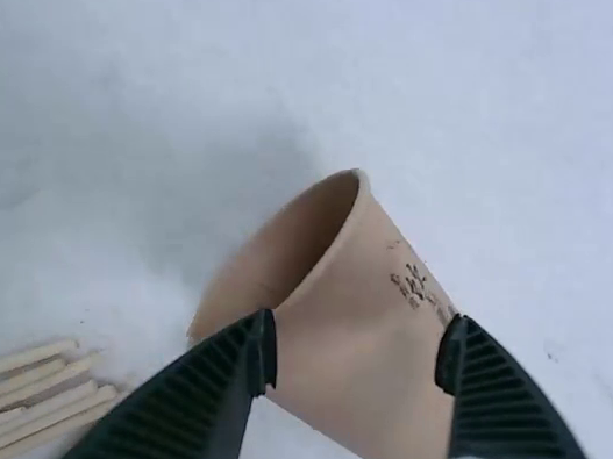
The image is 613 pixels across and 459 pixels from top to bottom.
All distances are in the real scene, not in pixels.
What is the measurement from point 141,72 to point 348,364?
0.125 meters

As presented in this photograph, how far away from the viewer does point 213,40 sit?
18.7 centimetres

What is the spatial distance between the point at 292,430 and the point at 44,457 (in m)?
0.107

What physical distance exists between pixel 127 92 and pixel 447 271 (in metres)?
0.137

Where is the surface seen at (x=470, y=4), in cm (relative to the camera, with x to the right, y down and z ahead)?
(5.6, -7.7, 18.2)

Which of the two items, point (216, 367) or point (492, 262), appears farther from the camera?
point (492, 262)

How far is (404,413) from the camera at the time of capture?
15.8 centimetres

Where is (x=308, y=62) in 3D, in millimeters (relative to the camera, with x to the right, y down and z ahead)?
(1, -59, 188)

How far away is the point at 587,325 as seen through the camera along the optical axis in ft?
0.679

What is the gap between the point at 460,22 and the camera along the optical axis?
7.23 inches

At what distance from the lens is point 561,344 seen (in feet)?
0.688

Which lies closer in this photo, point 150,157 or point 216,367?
point 216,367

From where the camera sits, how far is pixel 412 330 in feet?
0.505

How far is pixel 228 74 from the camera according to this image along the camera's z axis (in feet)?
0.623

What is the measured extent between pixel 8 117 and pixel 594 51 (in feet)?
0.688

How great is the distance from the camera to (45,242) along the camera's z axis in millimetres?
203

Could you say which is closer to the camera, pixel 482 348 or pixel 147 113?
pixel 482 348

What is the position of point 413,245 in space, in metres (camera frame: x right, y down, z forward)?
(0.041, 0.006, 0.202)

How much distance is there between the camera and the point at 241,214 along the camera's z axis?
0.659 ft

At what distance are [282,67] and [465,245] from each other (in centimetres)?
9.6

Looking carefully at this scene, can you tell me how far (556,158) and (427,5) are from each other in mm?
72
